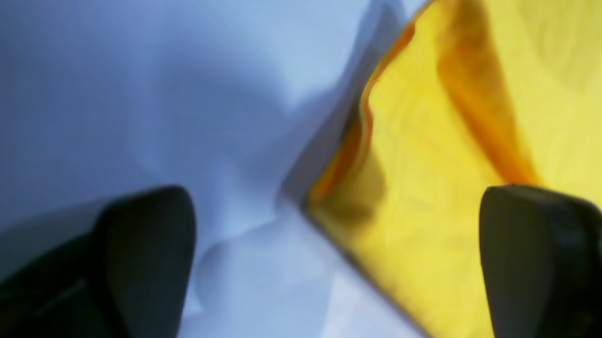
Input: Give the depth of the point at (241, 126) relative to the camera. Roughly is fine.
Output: About 14 cm.
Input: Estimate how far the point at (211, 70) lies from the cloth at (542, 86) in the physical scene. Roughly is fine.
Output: About 20 cm.
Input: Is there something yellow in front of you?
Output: Yes, there is.
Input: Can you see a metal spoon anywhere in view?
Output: No, there's no spoon.
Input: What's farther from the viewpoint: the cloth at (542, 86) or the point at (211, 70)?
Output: The cloth at (542, 86).
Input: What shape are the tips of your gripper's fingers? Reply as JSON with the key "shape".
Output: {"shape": "rounded"}
